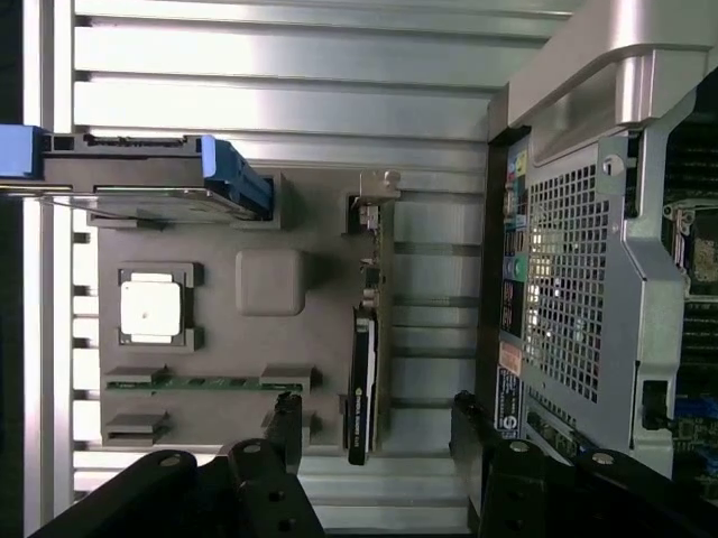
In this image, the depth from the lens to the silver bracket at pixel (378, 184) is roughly 207 millimetres.
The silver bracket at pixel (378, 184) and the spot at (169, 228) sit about 187 millimetres from each other.
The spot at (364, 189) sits 207 millimetres from the camera.
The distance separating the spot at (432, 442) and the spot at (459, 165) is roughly 214 millimetres.
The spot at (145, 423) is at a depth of 311 millimetres.
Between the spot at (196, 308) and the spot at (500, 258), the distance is 226 millimetres.
